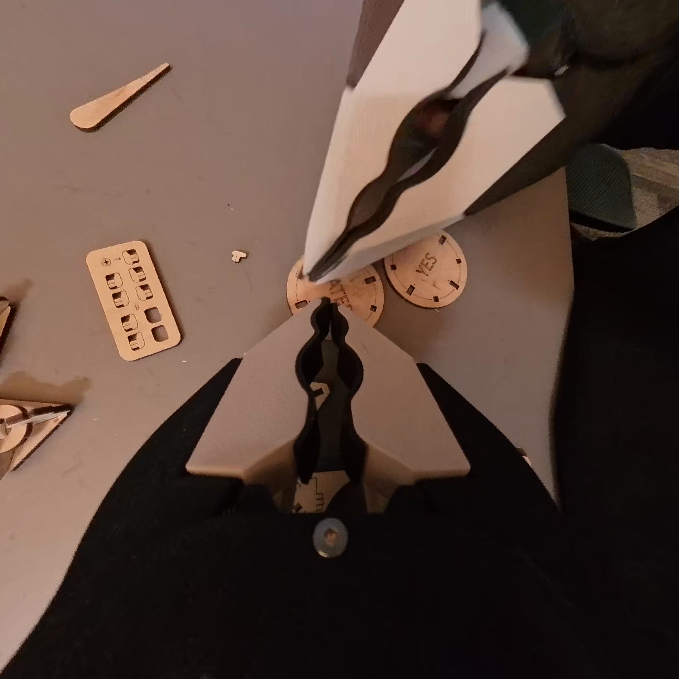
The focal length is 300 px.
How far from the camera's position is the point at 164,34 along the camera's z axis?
16.3cm

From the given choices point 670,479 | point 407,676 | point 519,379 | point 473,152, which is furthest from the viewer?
point 519,379

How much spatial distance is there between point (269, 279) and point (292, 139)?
0.288 ft

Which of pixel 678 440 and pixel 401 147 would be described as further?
pixel 401 147

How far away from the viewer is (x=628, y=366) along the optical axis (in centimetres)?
15.6

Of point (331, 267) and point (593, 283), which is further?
point (593, 283)

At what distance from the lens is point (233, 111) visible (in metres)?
0.164

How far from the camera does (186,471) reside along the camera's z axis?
6.4cm

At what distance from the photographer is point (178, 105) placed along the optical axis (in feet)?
0.516

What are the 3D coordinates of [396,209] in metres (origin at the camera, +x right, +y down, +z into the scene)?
(0.021, -0.048, 0.109)

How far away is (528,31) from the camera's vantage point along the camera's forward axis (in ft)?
0.312

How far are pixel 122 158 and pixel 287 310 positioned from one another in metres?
0.111

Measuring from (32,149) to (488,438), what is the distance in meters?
0.222

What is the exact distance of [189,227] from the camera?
0.483 feet

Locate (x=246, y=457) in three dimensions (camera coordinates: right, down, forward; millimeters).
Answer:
(-21, 27, 67)

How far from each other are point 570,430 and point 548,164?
140 millimetres

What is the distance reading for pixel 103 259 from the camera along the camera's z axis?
5.21 inches
